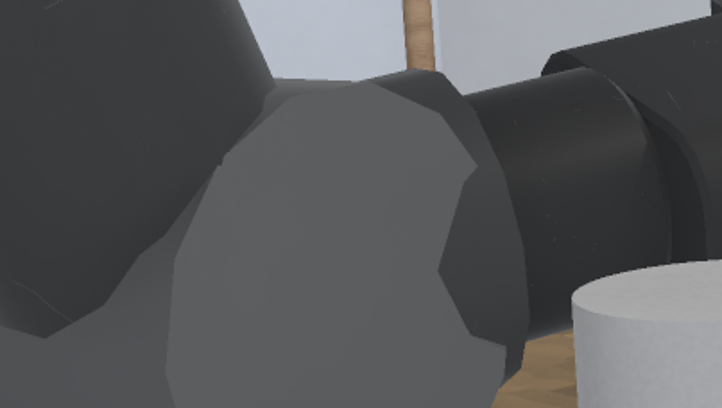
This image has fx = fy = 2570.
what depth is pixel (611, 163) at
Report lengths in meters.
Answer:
about 0.601 m
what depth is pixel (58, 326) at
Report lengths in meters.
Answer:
about 0.547 m
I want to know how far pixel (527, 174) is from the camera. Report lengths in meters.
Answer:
about 0.595 m
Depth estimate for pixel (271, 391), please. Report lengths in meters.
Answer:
about 0.544 m
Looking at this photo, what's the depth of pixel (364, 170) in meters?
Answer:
about 0.559 m
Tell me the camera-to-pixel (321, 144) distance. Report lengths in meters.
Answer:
about 0.549 m
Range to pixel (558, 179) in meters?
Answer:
about 0.597 m
